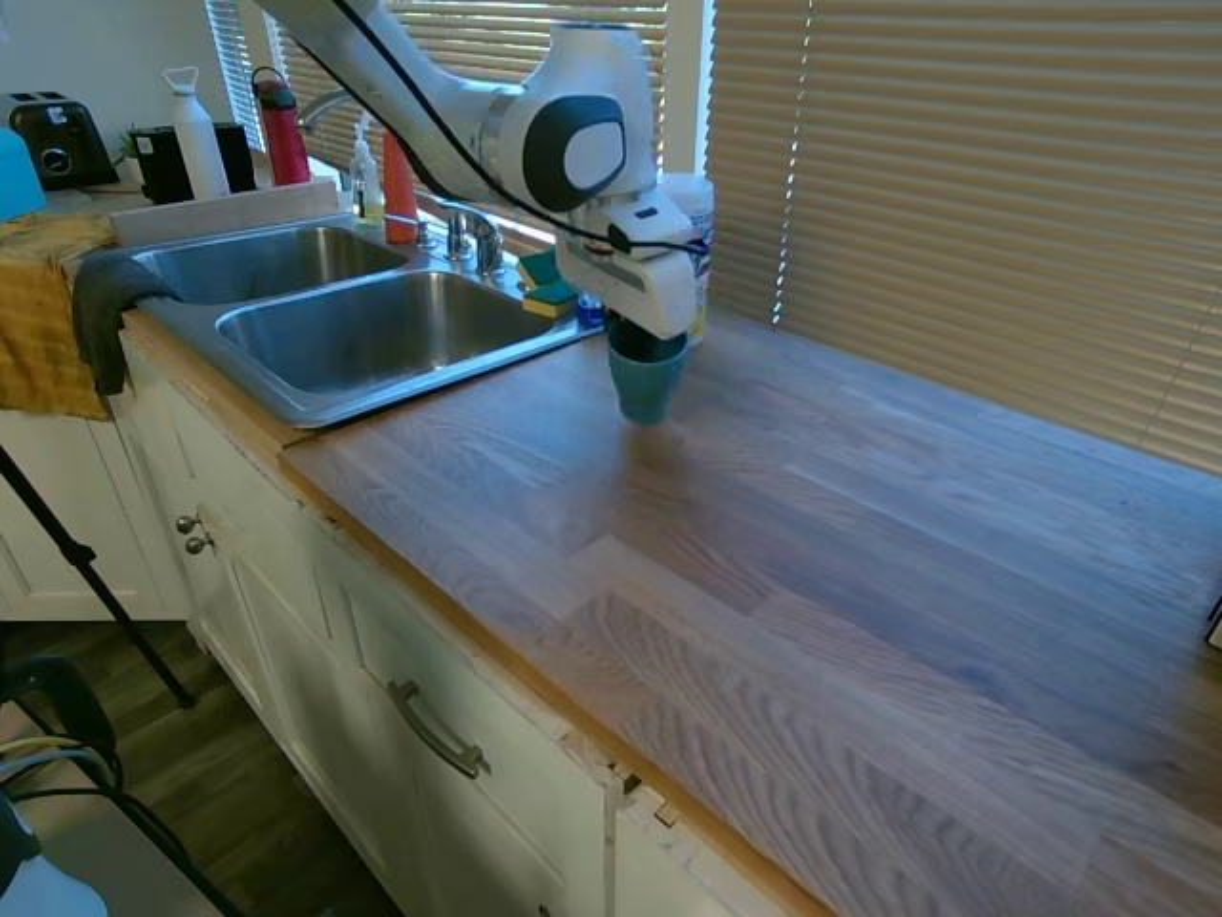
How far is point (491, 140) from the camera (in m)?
0.573
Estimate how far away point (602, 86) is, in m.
0.590
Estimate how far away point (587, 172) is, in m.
0.583
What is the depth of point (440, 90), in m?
0.606
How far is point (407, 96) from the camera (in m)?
0.582
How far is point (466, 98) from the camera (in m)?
0.597
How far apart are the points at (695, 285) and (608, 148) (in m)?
0.145
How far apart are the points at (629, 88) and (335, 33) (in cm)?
24.5
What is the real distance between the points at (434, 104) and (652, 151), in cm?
18.6
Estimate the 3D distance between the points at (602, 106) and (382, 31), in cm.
16.5
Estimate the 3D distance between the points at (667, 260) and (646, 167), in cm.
8.3
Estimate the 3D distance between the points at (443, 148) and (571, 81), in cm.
11.6
